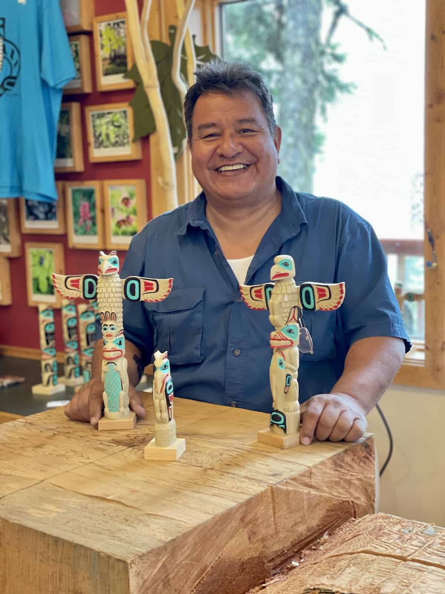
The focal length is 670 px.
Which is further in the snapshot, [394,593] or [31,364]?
[31,364]

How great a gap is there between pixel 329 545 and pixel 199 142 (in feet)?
3.29

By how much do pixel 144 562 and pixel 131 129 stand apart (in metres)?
2.28

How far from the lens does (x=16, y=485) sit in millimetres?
1040

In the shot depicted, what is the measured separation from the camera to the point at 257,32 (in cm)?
441

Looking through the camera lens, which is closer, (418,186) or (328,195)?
(418,186)

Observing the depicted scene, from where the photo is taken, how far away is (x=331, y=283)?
4.50ft

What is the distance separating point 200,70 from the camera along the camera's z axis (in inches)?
63.8

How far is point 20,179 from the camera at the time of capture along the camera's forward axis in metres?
2.93

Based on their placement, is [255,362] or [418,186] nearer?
[255,362]

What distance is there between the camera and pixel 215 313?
1622 mm

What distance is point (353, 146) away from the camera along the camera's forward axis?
3.10m

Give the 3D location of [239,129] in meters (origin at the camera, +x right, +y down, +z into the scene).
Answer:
(0.04, -0.40, 1.60)

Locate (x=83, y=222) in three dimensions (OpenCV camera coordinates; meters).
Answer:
(-0.63, -0.34, 3.05)

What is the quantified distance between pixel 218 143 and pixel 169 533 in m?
1.01

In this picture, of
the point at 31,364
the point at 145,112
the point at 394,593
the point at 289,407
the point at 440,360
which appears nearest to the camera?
the point at 394,593

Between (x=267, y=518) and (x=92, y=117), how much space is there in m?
2.34

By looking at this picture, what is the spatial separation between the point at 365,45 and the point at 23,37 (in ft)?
4.86

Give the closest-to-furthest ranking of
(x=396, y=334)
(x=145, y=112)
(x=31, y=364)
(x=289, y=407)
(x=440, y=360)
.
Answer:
1. (x=289, y=407)
2. (x=396, y=334)
3. (x=440, y=360)
4. (x=145, y=112)
5. (x=31, y=364)

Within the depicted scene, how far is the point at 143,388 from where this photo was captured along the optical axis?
2738 millimetres

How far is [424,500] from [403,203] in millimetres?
1199

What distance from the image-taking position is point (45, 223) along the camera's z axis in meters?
3.19

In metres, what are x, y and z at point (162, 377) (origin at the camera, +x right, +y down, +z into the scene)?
(-0.10, 0.14, 1.15)
